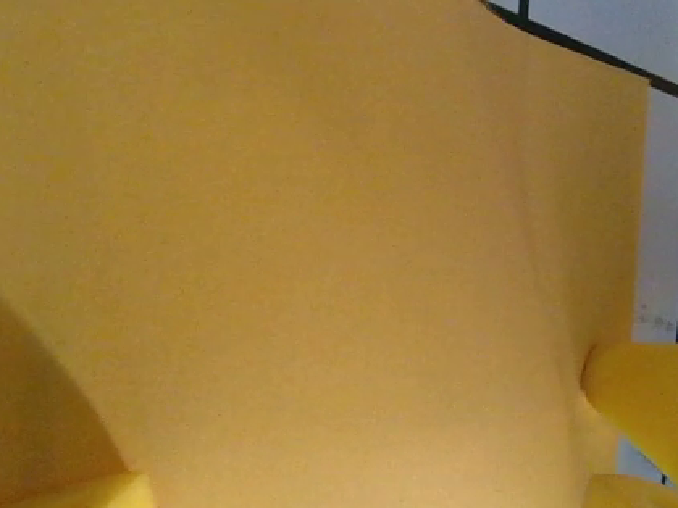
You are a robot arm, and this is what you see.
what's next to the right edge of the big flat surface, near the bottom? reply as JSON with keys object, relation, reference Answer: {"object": "yellow finger-like piece", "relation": "next to", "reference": "right edge of the big flat surface"}
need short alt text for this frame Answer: Orange-yellow sheet filling the view
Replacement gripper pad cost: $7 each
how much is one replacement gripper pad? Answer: A replacement gripper pad costs $7.
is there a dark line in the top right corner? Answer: Yes, there is
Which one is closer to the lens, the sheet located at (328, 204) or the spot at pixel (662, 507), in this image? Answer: the spot at pixel (662, 507)
